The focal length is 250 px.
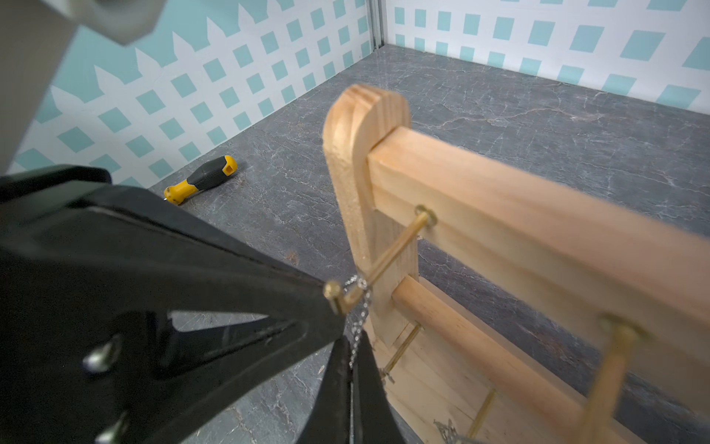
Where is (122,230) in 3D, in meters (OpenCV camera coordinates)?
(-0.055, 0.004, 0.060)

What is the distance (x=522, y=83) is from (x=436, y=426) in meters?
0.438

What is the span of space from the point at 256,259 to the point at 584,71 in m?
0.528

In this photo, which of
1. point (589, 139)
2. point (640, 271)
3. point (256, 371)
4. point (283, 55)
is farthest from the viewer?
point (283, 55)

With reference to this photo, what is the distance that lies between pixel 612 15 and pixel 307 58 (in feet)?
1.648

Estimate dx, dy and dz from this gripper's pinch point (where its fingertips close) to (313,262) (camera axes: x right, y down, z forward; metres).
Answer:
(-0.040, -0.003, 0.175)

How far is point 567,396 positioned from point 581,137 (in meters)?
0.311

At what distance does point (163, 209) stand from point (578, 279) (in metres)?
0.104

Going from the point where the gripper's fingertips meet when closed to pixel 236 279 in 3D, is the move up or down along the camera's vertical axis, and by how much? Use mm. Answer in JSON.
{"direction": "up", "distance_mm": 35}

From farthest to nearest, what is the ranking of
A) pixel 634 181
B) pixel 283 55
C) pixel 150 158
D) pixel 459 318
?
pixel 283 55
pixel 150 158
pixel 634 181
pixel 459 318

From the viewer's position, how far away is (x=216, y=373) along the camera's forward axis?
7.8cm

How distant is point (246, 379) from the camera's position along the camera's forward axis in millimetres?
79

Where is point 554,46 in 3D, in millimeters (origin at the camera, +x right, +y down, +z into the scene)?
(318, -243, 382)

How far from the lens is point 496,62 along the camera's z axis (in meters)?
0.459

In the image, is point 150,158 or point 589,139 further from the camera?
point 150,158

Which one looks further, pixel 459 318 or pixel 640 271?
pixel 459 318

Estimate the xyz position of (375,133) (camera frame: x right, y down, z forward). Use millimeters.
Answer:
(7, -20, 66)

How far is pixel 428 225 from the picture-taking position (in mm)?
66

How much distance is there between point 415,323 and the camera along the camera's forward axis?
5.28 inches

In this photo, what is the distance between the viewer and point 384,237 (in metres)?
0.095

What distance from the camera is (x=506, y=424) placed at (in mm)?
156

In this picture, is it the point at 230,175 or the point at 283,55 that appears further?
the point at 283,55

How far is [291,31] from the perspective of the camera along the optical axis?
0.508 meters

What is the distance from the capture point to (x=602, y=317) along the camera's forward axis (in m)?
0.045

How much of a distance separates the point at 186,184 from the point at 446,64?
1.601 feet

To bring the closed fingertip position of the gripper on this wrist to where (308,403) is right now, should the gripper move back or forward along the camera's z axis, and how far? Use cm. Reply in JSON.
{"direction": "forward", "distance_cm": 9.9}

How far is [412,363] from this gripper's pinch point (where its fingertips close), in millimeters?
115
